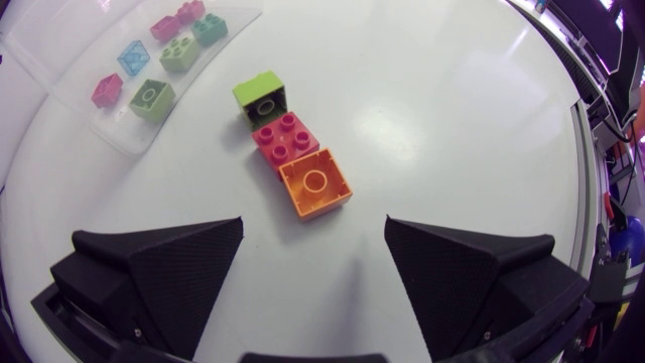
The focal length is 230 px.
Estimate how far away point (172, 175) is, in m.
0.150
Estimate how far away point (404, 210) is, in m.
0.142
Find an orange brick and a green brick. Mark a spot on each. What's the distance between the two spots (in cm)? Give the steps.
Orange brick: at (316, 186), depth ~ 13.3 cm
Green brick: at (151, 104), depth ~ 15.3 cm
Offset across the image ~ 15.2 cm
Depth offset = 15.3 - 13.3 = 2.0 cm
Distance = sqrt(offset across the image**2 + depth offset**2) = sqrt(15.2**2 + 2.0**2) = 15.3 cm
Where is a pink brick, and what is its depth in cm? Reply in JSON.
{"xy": [164, 29], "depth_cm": 20.8}
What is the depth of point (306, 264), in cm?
12.8
